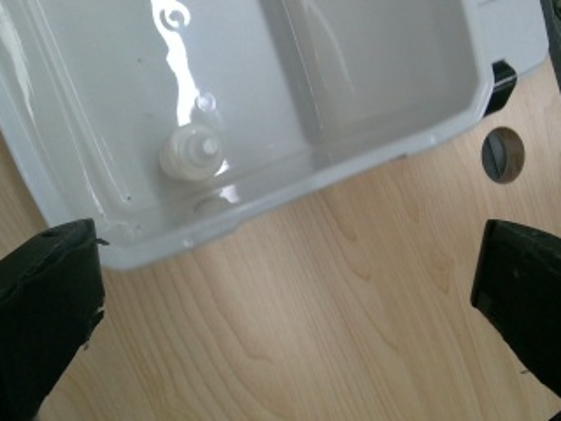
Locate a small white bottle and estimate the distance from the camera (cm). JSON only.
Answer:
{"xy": [188, 155], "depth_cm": 23.5}

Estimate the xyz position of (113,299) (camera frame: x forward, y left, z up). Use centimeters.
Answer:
(23.0, 10.5, -5.5)

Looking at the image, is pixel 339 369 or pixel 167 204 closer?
pixel 167 204

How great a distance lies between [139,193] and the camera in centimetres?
23.3

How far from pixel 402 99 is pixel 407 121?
0.064ft

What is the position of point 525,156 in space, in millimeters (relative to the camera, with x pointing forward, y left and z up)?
(352, -216, 47)

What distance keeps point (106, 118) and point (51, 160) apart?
0.132 ft

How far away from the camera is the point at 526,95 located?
0.35 m

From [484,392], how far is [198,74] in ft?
1.16

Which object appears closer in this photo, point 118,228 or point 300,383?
point 118,228

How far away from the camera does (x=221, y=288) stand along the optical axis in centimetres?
25.4

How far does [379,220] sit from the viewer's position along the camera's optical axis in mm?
298

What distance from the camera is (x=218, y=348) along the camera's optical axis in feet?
0.84

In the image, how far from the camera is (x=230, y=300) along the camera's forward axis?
257 mm

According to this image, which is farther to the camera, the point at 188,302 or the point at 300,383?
the point at 300,383

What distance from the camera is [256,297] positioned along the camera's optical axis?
0.865ft

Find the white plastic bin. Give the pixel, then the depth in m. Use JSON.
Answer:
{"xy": [51, 199], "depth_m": 0.107}

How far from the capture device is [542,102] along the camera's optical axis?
1.171ft

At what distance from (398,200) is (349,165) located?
0.18 meters
